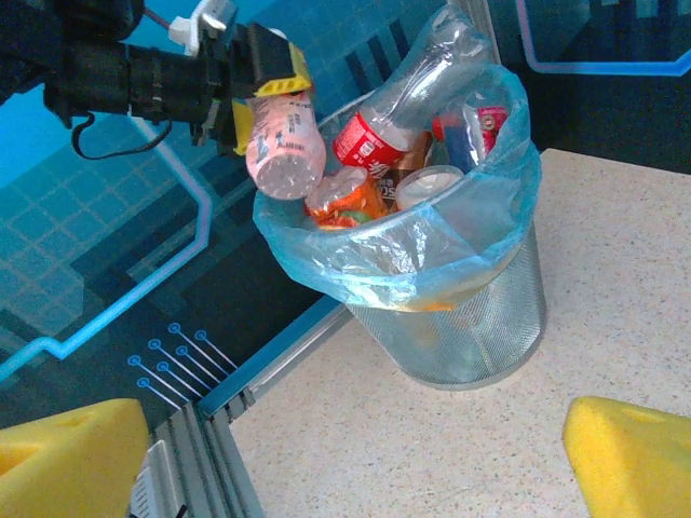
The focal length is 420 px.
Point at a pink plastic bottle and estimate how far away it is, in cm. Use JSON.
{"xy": [286, 151], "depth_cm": 34.5}
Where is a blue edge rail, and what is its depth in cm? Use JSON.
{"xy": [292, 334], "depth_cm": 72.4}
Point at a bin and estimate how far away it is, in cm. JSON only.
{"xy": [475, 324], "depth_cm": 41.0}
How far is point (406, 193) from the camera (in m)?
0.352
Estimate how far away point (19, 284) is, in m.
0.515
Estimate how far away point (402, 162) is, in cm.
43.0
